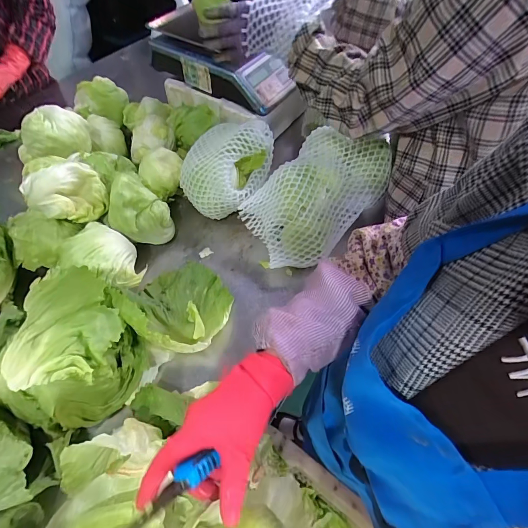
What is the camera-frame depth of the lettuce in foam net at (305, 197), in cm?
65.1
